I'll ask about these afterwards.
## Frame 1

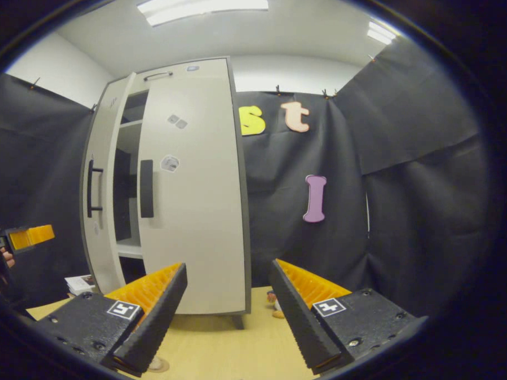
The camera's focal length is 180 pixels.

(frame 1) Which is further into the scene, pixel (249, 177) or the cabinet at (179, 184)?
Pixel (249, 177)
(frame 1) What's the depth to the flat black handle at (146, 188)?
15.3 inches
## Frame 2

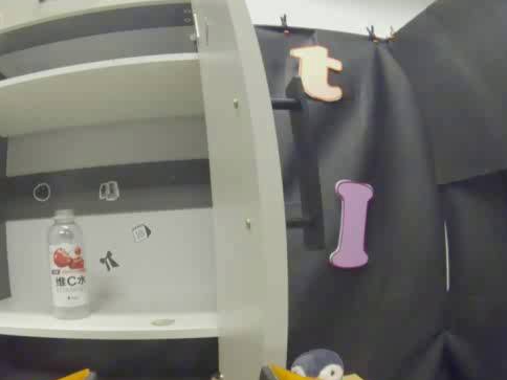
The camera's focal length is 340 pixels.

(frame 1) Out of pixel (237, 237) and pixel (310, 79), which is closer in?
Pixel (237, 237)
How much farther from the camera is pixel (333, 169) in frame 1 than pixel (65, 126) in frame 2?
13.4 inches
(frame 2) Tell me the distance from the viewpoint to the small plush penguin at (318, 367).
21.5 inches
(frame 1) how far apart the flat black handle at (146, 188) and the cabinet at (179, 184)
3.4 inches
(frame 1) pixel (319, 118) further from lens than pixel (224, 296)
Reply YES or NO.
YES
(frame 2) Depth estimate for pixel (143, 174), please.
29.6 inches
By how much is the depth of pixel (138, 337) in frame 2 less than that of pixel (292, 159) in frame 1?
23.9 inches
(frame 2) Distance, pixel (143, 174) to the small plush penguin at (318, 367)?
23.9 inches
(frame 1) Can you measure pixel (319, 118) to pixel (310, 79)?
19.1 inches
